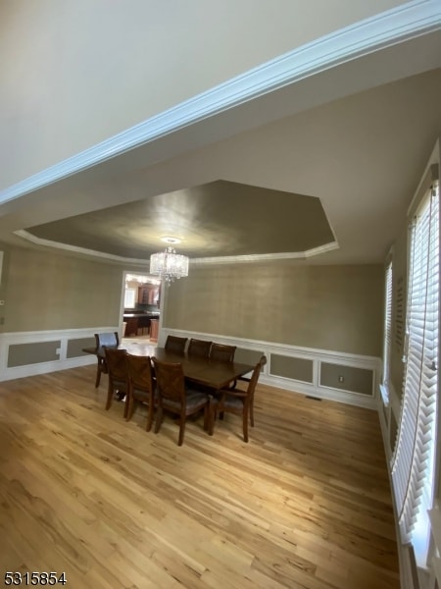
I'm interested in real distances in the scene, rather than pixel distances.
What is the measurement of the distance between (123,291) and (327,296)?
457 centimetres

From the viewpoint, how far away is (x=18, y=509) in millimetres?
1697

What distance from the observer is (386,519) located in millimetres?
1803

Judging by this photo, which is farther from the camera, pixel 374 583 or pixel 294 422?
pixel 294 422

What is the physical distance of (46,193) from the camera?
167 centimetres

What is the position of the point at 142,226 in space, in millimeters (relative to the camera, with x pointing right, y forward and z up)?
(-974, 3033, 851)

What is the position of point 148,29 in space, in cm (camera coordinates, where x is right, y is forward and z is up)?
(-34, 113, 124)

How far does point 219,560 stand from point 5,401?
3.49 metres

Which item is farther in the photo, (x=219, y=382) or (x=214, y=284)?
(x=214, y=284)

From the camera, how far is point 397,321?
2262 millimetres

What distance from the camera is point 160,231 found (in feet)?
10.6

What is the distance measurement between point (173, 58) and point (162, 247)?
3367 millimetres

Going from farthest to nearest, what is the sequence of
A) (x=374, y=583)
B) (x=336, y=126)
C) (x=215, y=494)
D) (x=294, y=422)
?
(x=294, y=422) > (x=215, y=494) > (x=374, y=583) > (x=336, y=126)

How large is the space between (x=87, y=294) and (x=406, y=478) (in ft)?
18.5

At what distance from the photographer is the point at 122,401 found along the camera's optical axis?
352cm

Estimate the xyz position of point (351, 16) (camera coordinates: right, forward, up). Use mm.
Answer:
(361, 670, 768)

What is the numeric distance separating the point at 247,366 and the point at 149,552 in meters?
2.09

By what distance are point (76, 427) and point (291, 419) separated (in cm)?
266

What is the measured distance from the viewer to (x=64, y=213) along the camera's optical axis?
224cm

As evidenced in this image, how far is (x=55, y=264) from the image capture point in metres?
4.72

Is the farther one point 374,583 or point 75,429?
point 75,429

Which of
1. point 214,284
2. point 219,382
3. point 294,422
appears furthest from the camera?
point 214,284

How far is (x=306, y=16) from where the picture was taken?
742 mm
